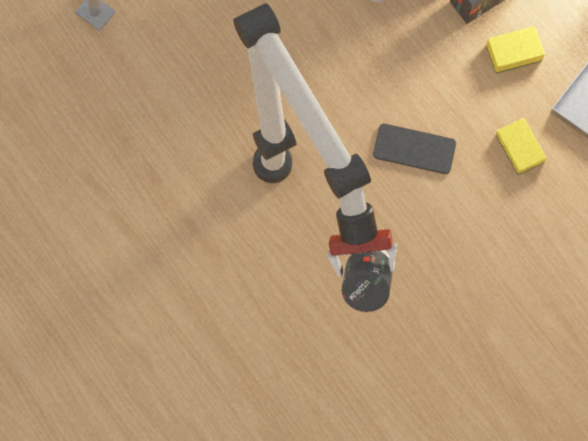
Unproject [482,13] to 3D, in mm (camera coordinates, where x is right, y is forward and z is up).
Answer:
(391, 4692, 429)

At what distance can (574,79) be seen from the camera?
15.205 ft

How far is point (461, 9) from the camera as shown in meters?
4.665

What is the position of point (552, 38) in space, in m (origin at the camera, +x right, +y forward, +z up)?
(0.535, 4.688, 0.377)

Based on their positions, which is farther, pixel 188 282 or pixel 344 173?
pixel 188 282

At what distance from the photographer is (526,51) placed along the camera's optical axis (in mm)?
4638

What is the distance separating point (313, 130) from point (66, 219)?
67.3 centimetres

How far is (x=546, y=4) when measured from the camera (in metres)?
4.711

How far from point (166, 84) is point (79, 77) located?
17.9cm

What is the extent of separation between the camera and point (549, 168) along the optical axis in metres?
4.600

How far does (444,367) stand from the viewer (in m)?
4.464

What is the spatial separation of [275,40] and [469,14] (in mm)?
695

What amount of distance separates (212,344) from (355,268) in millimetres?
422

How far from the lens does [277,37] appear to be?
4.082 m

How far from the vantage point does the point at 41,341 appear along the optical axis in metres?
4.451

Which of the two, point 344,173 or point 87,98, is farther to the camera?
point 87,98

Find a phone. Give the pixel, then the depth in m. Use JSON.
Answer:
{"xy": [414, 148], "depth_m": 4.594}
